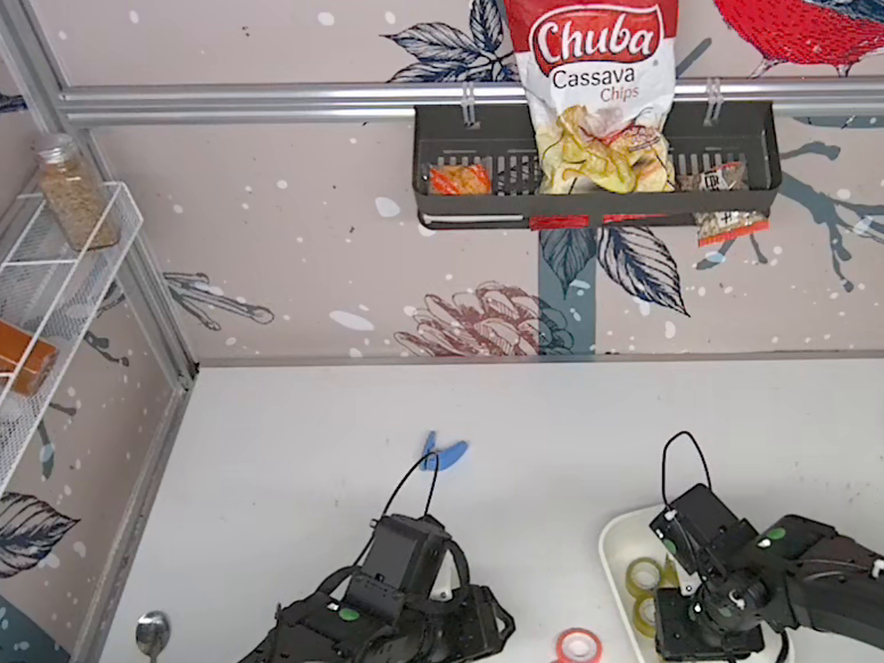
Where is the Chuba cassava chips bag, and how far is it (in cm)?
(595, 41), 81.7 cm
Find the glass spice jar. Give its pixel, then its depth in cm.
(76, 204), 86.5 cm
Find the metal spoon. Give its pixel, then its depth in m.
(154, 632), 0.940 m
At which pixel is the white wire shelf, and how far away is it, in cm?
(8, 348), 73.3 cm
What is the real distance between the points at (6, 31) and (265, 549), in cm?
63.1
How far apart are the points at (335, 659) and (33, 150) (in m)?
0.633
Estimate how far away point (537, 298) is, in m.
1.203
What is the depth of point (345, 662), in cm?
59.5
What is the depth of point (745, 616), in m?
0.657
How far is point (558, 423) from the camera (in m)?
1.251
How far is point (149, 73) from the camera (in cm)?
92.8
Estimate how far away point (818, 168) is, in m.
1.055
